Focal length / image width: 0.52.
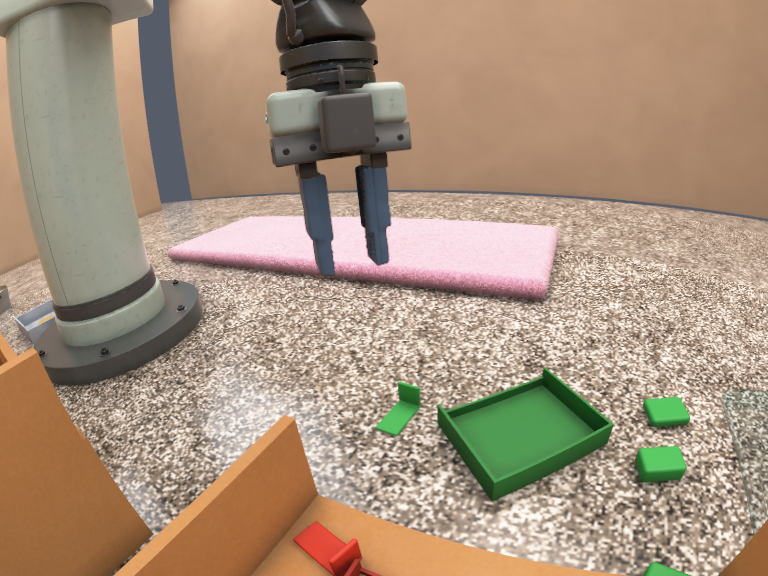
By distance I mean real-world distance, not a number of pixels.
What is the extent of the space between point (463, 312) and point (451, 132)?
151.9cm

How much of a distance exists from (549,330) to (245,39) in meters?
2.78

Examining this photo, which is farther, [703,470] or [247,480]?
[703,470]

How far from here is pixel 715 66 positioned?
1.24 metres

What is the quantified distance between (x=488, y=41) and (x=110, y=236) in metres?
1.91

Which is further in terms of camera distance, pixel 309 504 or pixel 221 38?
pixel 221 38

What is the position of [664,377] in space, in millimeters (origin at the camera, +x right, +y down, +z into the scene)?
(458, 146, 530)

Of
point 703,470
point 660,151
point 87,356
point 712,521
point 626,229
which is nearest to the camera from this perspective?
point 712,521

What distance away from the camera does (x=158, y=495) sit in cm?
41.2

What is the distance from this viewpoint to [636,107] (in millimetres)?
1534

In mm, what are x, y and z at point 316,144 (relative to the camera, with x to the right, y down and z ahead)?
(-44, -94, 247)

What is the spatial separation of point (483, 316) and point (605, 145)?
1479 mm

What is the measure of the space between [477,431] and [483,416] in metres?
0.03

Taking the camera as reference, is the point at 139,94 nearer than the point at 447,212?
No

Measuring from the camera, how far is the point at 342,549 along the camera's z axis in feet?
1.00

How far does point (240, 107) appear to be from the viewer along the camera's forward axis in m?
2.59

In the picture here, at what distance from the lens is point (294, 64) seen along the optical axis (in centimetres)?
22.5

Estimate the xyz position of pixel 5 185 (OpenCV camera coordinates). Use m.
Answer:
(-2.402, -0.650, 1.664)

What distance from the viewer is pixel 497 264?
0.92m

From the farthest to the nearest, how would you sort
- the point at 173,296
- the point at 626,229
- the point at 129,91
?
the point at 129,91 > the point at 626,229 > the point at 173,296

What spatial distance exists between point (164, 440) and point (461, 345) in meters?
0.52

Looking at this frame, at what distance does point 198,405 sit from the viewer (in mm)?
591

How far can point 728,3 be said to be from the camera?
3.447 ft
